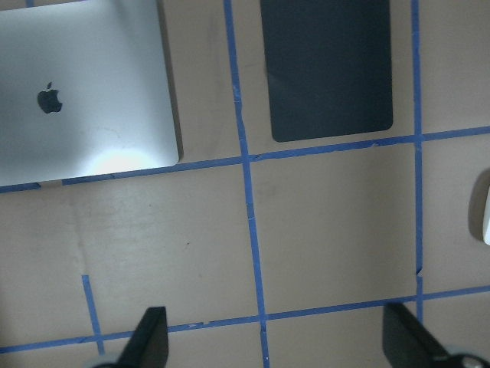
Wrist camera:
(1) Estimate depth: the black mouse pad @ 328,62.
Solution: 462 mm.
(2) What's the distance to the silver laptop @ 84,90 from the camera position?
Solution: 455 mm.
